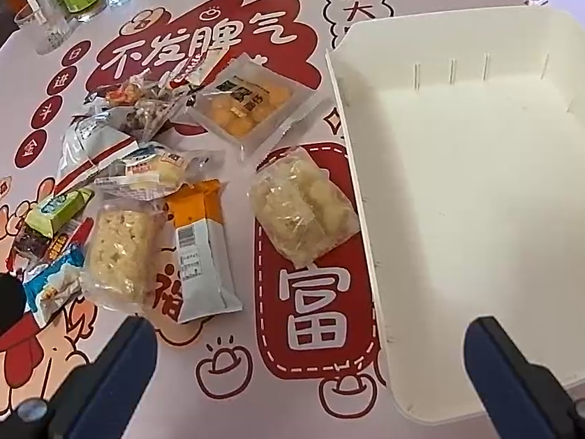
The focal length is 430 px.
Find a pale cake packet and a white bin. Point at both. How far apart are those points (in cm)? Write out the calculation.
Pale cake packet: pixel (301, 211), depth ≈ 32.5 cm
White bin: pixel (518, 182), depth ≈ 33.6 cm
Gap in the image plane ≈ 18.7 cm
Depth gap = 33.6 − 32.5 = 1.1 cm
Distance = √(gap in the image plane² + depth gap²) = √(18.7² + 1.1²) = 18.7 cm
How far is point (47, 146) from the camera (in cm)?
47.2
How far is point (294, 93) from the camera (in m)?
0.387
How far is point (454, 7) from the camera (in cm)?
48.9
